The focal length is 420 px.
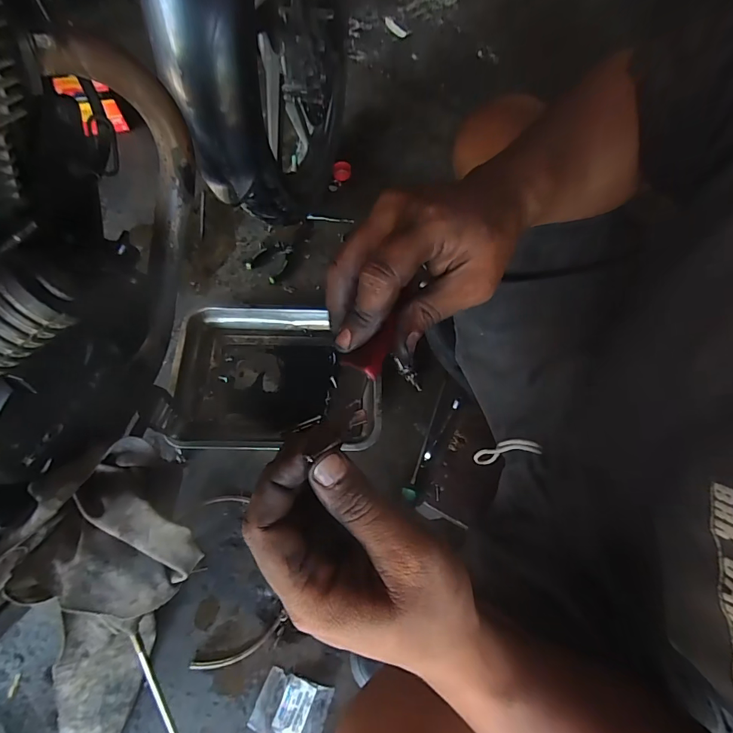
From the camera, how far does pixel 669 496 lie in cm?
24.0

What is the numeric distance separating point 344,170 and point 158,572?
33.55 inches

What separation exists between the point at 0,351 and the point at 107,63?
0.302m

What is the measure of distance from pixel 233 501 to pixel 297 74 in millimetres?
627

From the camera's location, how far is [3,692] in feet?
1.786

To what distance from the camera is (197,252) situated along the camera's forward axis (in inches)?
33.36

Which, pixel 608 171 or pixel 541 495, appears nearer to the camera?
pixel 608 171

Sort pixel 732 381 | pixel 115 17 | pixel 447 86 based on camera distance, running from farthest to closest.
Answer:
1. pixel 115 17
2. pixel 447 86
3. pixel 732 381

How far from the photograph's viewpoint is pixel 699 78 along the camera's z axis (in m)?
0.261

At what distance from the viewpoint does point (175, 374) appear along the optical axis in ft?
2.362

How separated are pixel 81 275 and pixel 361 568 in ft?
0.993

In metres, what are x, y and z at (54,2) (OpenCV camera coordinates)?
(-0.856, -0.999, 1.138)

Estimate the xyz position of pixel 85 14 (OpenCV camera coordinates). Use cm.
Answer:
(-81.4, -102.0, 120.4)

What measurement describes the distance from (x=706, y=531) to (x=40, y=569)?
1.470 ft

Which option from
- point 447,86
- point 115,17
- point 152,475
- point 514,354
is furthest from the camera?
point 115,17

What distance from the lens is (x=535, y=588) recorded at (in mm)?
326

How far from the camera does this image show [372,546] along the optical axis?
177mm

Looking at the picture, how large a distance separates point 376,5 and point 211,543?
1448mm

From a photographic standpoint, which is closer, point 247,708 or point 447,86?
point 247,708

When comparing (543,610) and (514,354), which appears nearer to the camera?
(543,610)

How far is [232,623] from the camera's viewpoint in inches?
22.95

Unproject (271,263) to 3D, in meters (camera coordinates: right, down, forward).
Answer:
(-0.189, -0.205, 0.824)

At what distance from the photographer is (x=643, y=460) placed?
0.268 metres
